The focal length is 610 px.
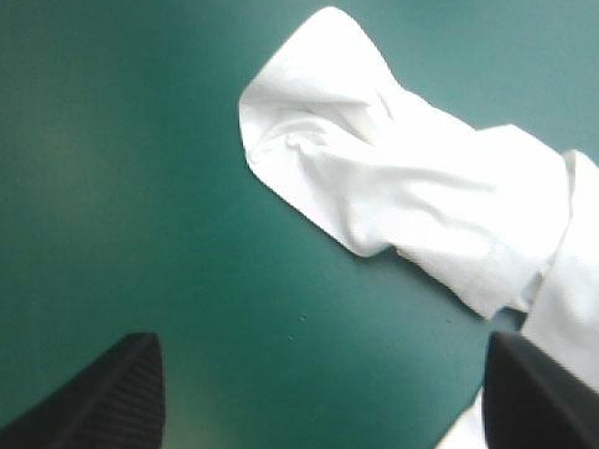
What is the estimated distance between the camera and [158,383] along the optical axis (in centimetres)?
11.7

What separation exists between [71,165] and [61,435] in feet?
1.22

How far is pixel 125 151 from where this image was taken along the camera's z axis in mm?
420

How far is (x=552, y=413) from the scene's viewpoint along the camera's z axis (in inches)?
3.46

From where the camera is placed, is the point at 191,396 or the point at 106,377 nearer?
the point at 106,377

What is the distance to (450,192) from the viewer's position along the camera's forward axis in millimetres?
375

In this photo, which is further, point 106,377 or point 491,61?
point 491,61

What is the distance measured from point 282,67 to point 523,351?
0.30m

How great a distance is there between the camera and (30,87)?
17.39 inches

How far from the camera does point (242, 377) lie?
37.7 cm

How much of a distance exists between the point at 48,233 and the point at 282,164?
0.531 feet

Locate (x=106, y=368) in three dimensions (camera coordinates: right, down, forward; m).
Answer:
(-0.031, 0.023, 0.100)

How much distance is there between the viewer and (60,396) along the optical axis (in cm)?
9.3

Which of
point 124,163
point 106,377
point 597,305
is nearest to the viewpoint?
point 106,377

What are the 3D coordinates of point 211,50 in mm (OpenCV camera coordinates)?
(-61, -121, 426)

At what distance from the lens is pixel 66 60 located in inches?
17.39

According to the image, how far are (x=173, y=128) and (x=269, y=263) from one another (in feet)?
0.38

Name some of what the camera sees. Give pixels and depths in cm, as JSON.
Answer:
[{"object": "T-shirt", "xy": [414, 189], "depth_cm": 37.6}]
